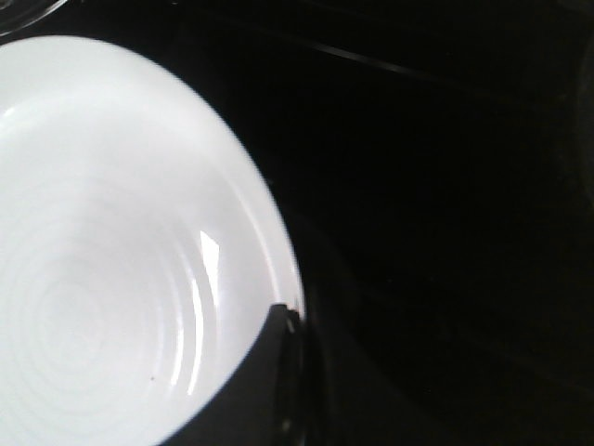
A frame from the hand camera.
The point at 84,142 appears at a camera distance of 0.142 meters.
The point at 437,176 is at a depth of 0.196 meters.
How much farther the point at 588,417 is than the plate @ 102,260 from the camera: 0.025 meters.
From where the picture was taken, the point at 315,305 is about 0.112 meters away.
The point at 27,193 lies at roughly 0.144 meters from the camera.
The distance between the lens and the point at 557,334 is 0.173 meters.
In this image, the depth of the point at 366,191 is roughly 0.200 meters.
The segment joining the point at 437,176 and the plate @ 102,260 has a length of 0.135 meters.
